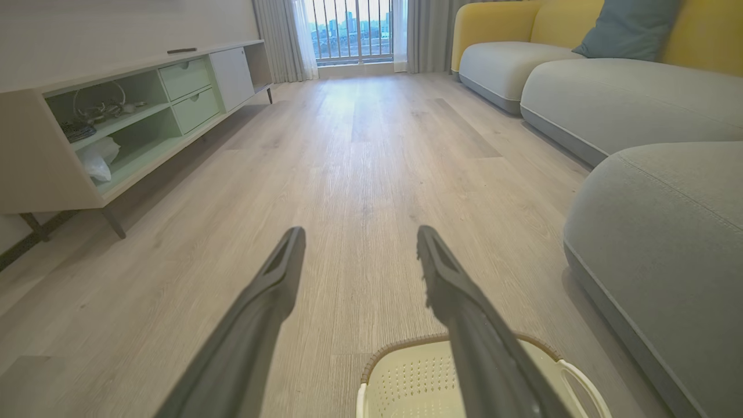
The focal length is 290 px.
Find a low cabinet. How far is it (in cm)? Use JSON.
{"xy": [115, 115], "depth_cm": 99.7}
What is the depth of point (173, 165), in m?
1.498
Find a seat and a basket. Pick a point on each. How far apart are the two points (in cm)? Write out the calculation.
Seat: at (668, 232), depth ≈ 40.0 cm
Basket: at (407, 377), depth ≈ 46.4 cm
Gap across the image ≈ 45.1 cm
Depth gap = 46.4 - 40.0 = 6.4 cm
Total distance = √(gap across the image² + depth gap²) = √(45.1² + 6.4²) = 45.6 cm
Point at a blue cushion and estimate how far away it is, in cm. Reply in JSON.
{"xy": [621, 25], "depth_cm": 139.7}
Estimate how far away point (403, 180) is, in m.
1.194
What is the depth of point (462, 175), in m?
1.206
